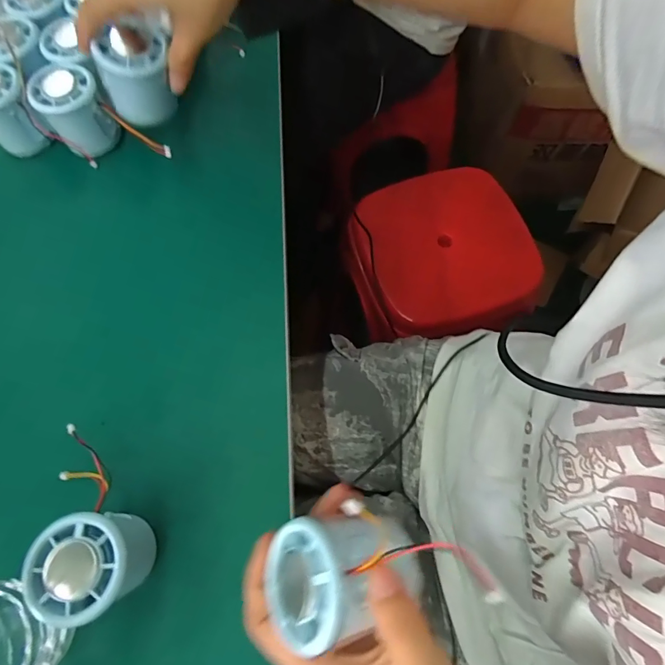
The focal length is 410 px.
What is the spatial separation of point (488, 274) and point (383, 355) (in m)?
0.27

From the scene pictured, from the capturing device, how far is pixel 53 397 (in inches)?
14.34

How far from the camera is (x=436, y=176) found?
0.71m

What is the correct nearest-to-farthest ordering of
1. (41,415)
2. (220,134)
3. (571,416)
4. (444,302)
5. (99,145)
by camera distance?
(571,416) < (41,415) < (99,145) < (220,134) < (444,302)

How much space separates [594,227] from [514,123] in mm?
315

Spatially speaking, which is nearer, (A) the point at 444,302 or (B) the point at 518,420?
(B) the point at 518,420

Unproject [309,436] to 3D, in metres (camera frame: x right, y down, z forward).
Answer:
(-0.025, 0.116, 0.461)

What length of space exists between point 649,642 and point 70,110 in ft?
1.79

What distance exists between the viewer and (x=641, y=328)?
0.23 m

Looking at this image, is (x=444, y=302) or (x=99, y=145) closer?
(x=99, y=145)

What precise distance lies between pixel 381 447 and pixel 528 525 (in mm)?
179

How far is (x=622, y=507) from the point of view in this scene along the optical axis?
24.9 cm

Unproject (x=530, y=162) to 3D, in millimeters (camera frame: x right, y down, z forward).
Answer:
(507, -437, 1060)

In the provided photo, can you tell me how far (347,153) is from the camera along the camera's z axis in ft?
2.86

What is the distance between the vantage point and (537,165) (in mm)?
1070

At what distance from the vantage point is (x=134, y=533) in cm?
28.0

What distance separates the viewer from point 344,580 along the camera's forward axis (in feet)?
0.62

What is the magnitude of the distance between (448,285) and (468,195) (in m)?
0.17

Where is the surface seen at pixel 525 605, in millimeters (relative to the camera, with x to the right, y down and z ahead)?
(164, 231, 350)

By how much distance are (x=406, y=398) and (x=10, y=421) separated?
37.2 cm

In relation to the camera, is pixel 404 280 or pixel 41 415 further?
pixel 404 280

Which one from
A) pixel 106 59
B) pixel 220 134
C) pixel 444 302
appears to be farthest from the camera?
pixel 444 302

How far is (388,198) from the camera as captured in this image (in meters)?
0.70
